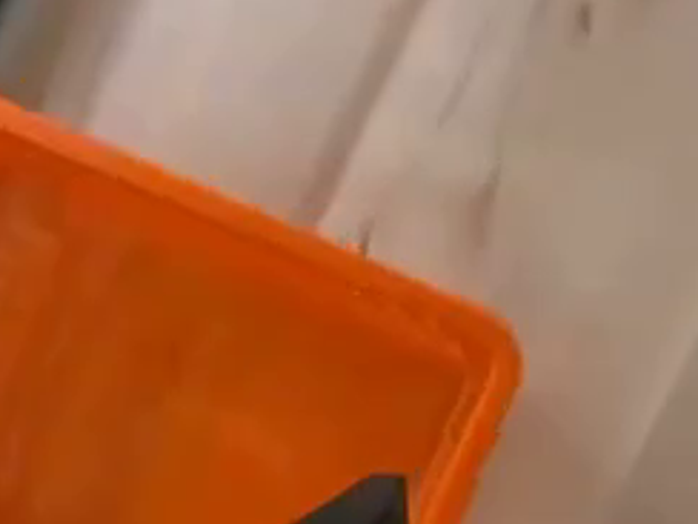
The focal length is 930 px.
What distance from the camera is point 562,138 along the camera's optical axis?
0.206 m

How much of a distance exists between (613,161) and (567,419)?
0.191 ft

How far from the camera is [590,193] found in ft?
0.664

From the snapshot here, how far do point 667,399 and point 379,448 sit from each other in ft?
0.217

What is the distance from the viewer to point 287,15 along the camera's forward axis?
9.07 inches

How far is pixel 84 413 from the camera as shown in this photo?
0.774 ft

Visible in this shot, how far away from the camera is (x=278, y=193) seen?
227 mm

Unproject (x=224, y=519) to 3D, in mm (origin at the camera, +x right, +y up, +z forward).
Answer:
(-28, -60, 221)

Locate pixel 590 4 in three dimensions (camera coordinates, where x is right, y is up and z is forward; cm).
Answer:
(5.4, 5.8, 20.7)

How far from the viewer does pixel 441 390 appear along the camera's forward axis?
0.679 ft

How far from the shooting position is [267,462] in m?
0.219

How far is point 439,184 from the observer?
0.703 feet

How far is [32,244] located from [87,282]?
0.055ft

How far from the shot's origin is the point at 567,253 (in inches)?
7.98

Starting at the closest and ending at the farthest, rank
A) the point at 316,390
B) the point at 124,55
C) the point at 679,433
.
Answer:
the point at 679,433
the point at 316,390
the point at 124,55

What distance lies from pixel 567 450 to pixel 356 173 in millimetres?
80

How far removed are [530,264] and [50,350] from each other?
0.118 m

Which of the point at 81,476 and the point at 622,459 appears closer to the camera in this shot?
the point at 622,459

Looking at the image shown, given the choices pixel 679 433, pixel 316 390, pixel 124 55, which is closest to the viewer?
pixel 679 433

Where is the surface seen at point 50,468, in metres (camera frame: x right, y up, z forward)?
(-0.071, -0.050, 0.237)

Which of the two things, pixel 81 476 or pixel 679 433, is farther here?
pixel 81 476

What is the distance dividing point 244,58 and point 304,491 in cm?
10.2
